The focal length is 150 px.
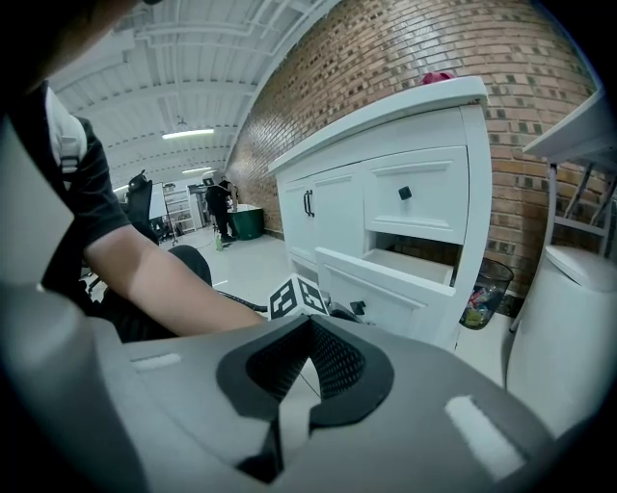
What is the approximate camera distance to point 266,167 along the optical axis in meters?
2.13

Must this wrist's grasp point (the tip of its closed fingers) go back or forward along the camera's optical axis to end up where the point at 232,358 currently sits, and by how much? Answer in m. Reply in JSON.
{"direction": "back", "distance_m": 0.057}

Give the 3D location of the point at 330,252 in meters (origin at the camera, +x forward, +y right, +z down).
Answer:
(0.329, 0.044, 0.015)

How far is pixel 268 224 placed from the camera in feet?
8.64

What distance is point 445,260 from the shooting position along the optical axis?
0.63 metres

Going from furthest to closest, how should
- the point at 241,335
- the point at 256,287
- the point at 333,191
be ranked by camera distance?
the point at 256,287
the point at 333,191
the point at 241,335

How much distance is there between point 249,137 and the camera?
2.53 meters

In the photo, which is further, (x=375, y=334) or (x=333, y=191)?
(x=333, y=191)

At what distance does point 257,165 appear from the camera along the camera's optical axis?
2.43m

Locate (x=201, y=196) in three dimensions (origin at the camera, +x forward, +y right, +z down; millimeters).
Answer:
(5094, -4621, -2068)

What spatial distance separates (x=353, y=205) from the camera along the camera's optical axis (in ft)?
1.61

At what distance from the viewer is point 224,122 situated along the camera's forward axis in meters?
2.96

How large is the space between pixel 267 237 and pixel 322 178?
2.13 metres

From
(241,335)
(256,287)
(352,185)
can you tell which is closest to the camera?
(241,335)

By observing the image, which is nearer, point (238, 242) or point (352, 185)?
point (352, 185)

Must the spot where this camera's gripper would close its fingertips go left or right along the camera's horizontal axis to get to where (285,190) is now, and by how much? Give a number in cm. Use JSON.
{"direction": "left", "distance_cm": 14.7}

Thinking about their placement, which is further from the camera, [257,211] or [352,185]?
[257,211]

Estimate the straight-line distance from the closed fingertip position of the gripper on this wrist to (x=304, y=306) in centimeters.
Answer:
6.3

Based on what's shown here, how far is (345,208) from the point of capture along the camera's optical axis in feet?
1.72

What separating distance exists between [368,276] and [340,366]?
0.20 metres

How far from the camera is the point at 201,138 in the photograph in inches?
130.06

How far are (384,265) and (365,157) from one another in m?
0.36

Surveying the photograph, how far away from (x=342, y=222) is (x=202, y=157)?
6.84 metres

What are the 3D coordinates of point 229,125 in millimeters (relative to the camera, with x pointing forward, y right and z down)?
(3161, -2340, -3480)

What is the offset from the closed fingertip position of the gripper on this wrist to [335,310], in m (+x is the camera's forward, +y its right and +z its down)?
(0.161, 0.055, 0.073)

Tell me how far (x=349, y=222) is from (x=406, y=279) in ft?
1.18

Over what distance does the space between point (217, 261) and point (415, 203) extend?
213.5 cm
